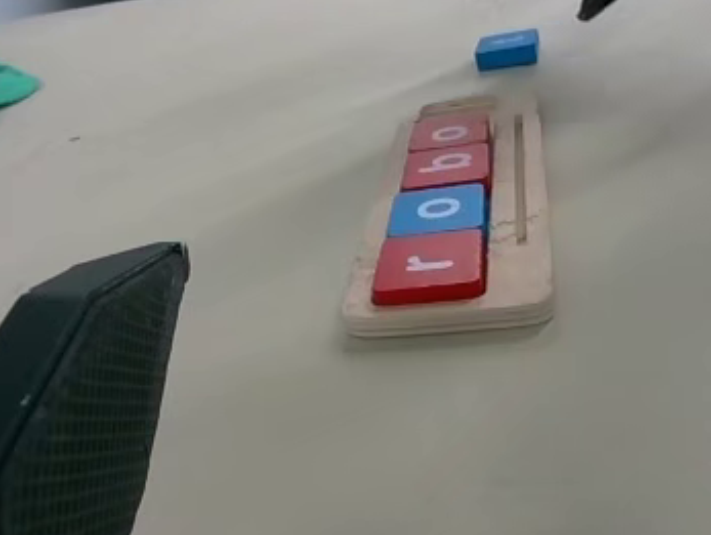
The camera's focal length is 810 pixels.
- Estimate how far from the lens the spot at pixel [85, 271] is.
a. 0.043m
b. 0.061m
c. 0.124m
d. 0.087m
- d. 0.087m
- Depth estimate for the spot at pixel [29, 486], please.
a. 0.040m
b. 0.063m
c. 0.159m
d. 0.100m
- b. 0.063m
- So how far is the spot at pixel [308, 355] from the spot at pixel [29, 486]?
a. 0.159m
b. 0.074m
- a. 0.159m
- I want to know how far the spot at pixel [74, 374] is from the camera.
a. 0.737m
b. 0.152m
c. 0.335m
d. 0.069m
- d. 0.069m
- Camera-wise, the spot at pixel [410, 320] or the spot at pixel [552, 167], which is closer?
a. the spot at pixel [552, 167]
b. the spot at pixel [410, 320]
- b. the spot at pixel [410, 320]
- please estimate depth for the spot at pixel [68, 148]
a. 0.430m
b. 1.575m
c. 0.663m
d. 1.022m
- a. 0.430m
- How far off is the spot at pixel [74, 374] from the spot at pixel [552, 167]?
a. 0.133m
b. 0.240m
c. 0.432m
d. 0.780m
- b. 0.240m
